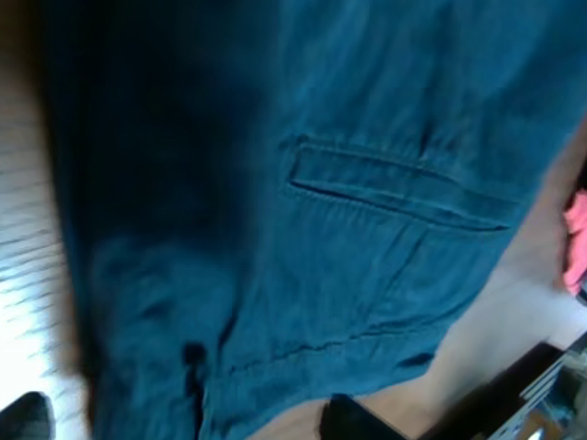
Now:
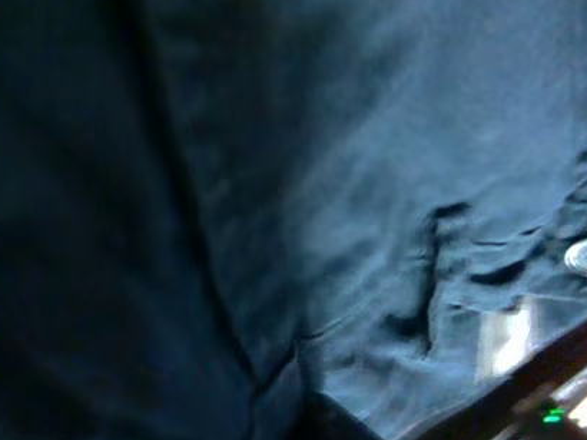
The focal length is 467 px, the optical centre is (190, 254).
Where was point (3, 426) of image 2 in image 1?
moved
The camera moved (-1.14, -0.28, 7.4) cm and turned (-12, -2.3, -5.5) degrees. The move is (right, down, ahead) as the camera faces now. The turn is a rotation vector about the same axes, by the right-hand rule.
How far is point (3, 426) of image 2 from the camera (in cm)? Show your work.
Match in image 1: it moved, so can't triangulate
Estimated depth ~ 6.9 cm
